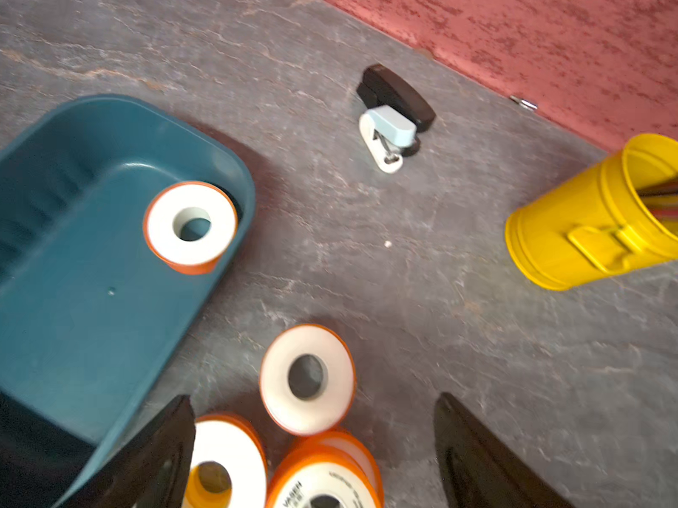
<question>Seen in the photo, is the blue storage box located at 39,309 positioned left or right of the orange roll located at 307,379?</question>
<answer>Left.</answer>
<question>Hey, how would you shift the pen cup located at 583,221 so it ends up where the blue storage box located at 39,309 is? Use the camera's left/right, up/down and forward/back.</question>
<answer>Left 16.9 inches, down 2.5 inches, back 0.8 inches.</answer>
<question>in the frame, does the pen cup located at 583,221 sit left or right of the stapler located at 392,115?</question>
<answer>Right.</answer>
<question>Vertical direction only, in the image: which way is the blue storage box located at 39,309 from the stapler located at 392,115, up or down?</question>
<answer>Down.</answer>
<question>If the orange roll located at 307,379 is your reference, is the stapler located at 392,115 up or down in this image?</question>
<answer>Up.</answer>
